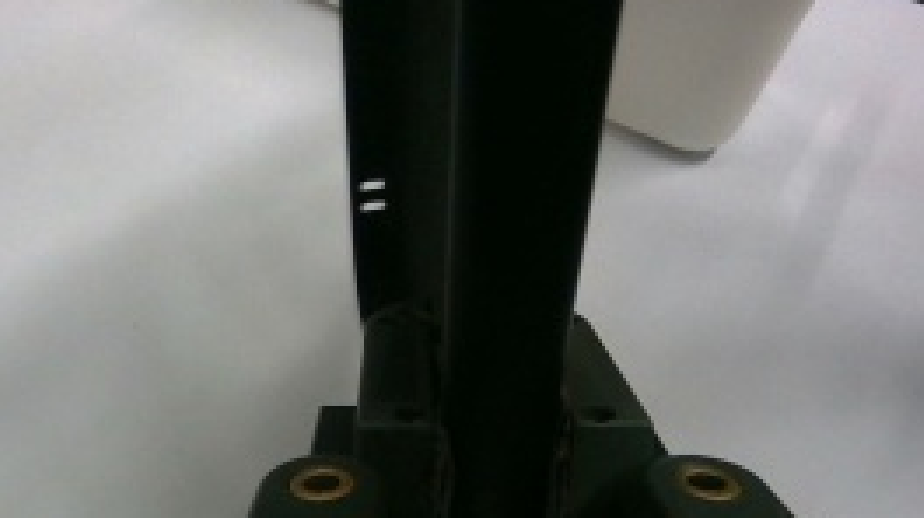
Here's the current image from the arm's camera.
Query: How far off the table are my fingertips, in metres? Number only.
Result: 0.084
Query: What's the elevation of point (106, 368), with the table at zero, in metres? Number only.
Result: 0.000
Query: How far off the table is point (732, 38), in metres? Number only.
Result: 0.054
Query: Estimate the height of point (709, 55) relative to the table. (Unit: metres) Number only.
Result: 0.047
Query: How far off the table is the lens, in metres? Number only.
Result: 0.174
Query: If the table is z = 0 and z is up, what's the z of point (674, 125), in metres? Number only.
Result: 0.017
